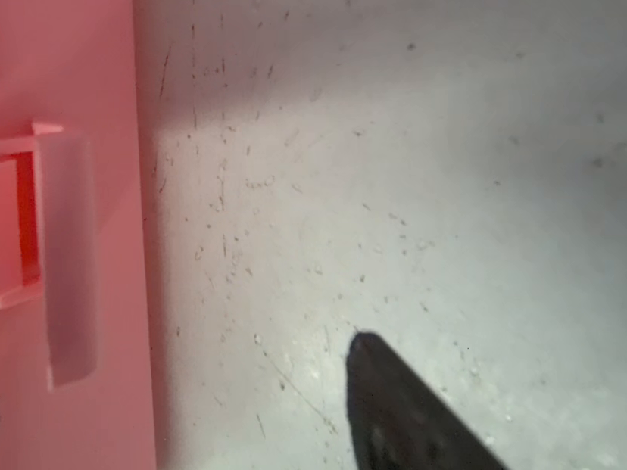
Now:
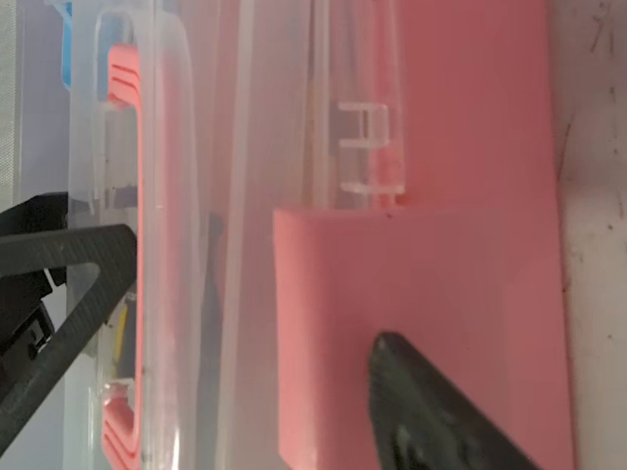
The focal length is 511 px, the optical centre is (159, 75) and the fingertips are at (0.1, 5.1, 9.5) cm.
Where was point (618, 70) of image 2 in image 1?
[196, 12]
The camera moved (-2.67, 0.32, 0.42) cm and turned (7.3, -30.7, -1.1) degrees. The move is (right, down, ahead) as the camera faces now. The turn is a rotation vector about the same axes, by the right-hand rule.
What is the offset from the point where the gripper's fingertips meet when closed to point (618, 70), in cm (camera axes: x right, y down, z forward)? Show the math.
Same point in image 1: (196, 12)
Lens distortion: small
Without the rotation = (196, 12) rotated by (-7.3, 30.7, 1.1) degrees = (514, 77)
Disparity in x = 514 − 618 = -104 px
Pixels from centre = 514 − 159 = 355 px
Depth = (focal length × move right − pixels from centre × move ahead) ÷ disparity = (511 × (-2.67) − 355 × 0.42) ÷ (-104) = (-1364.37 − 149.1) ÷ (-104) = -1513.47 ÷ (-104) = 14.6 cm
Right of the camera = (x − centre x) × depth ÷ focal length = (618 − 159) × 14.6 ÷ 511 = 13.1 cm
Down from the camera = (y − centre y) × depth ÷ focal length = (70 − 75) × 14.6 ÷ 511 = -0.1 cm
From the fingertips = (right, down, depth) − fingertips = (13.1, -0.1, 14.6) − (0.1, 5.1, 9.5) = (13.0, -5.2, 5.1) cm
Would the fingertips close on that exact spot? no
